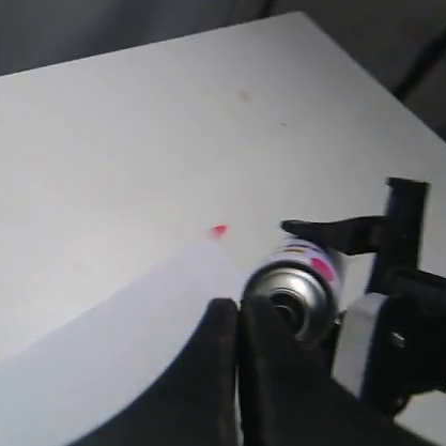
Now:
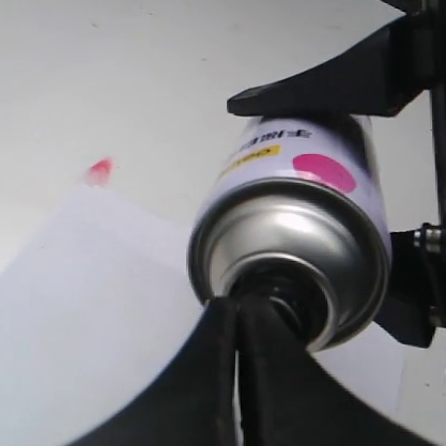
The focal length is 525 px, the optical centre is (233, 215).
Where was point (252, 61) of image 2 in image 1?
[341, 195]
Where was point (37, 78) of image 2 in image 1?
[204, 170]
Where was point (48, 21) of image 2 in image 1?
[222, 136]
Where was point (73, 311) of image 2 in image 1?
[180, 308]
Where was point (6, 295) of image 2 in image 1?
[151, 287]
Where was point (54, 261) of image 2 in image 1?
[179, 278]
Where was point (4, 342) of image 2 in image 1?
[142, 310]
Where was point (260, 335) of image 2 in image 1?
on the gripper
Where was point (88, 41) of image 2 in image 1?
[240, 154]
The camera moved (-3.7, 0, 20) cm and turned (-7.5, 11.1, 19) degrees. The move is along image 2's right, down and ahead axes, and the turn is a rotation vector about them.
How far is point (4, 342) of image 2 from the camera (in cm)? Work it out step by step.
Same point in image 1: (142, 310)
Lens distortion: small
Without the rotation = (142, 310) rotated by (7.5, -11.1, -19) degrees = (63, 286)
Disparity in x = 63 - 4 = 59 px
Pixels from centre = 63 - 233 = -170 px
Depth = (focal length · move right - pixels from centre · move ahead) / disparity = (525 · (-3.7) - (-170) · 20) / 59 = (-1942.5 - (-3400)) / 59 = 1457.5 / 59 = 24.7 cm
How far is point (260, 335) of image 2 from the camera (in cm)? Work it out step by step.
Same point in image 1: it moves with the camera, so can't triangulate
Depth ≈ 9.6 cm
